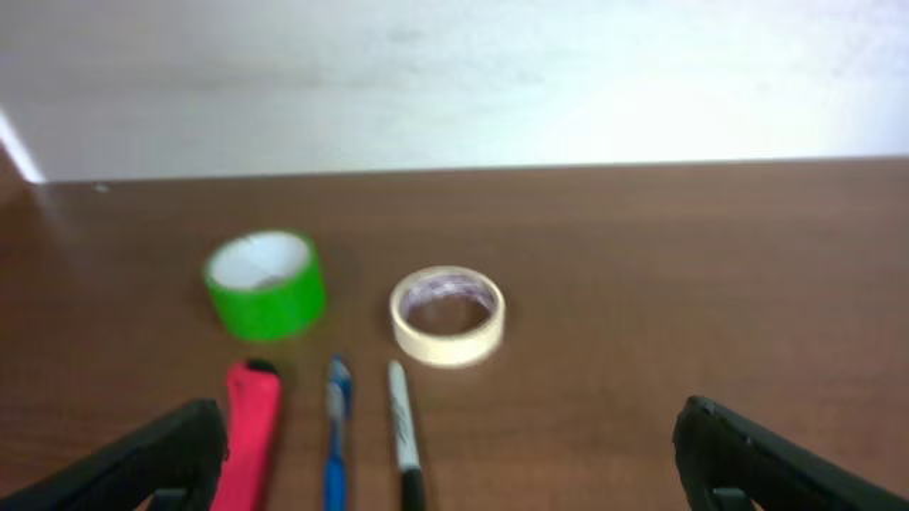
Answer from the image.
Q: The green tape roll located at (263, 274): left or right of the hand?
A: Left
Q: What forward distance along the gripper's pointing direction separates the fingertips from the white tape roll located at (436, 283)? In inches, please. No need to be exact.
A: 11 inches
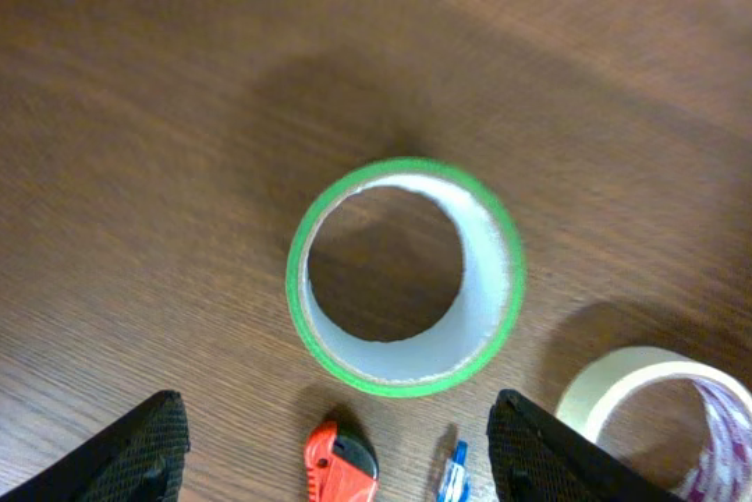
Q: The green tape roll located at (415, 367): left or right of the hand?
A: Right
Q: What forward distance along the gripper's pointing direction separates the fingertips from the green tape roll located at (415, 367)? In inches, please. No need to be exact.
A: 3 inches
